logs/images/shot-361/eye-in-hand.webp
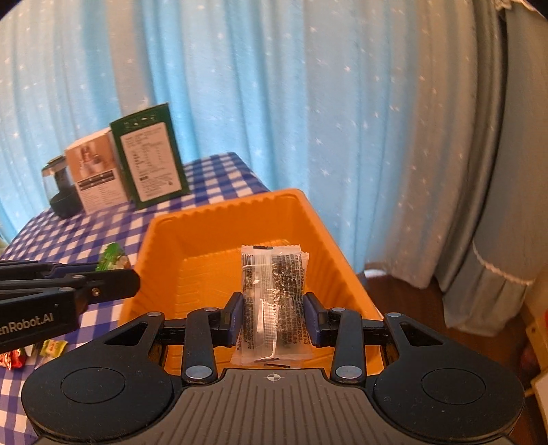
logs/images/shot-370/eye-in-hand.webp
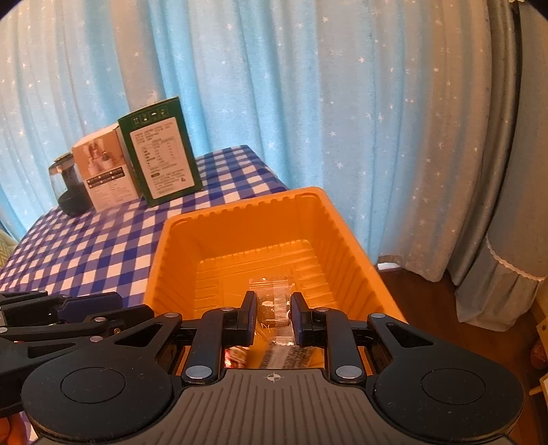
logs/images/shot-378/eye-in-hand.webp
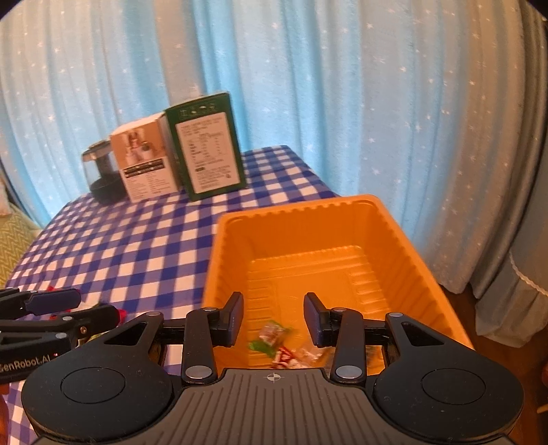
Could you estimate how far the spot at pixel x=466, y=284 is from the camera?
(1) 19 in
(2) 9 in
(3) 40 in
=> (3) 40 in
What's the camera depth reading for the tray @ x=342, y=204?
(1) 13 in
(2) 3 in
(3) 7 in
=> (1) 13 in
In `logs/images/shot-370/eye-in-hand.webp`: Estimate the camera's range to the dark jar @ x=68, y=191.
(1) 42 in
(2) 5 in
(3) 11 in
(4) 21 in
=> (4) 21 in
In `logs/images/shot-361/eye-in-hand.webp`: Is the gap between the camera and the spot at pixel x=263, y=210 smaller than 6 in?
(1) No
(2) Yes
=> (1) No
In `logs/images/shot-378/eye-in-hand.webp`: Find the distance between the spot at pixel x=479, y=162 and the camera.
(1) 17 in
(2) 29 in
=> (2) 29 in
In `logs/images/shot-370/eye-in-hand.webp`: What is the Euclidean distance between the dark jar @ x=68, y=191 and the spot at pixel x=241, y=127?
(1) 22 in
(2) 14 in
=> (1) 22 in
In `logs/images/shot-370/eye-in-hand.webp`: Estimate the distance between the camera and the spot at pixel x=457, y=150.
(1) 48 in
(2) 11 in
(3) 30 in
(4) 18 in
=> (3) 30 in
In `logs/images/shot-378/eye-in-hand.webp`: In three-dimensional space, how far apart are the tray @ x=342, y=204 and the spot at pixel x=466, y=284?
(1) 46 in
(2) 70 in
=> (1) 46 in
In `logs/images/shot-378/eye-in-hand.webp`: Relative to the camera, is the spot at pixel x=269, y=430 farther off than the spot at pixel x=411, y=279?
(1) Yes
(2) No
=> (2) No
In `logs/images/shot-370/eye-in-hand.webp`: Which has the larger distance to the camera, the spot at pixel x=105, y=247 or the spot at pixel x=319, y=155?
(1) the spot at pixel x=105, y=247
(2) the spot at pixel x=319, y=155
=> (2) the spot at pixel x=319, y=155
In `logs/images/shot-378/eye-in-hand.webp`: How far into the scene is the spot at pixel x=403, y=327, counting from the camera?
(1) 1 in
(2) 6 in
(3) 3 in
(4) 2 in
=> (3) 3 in
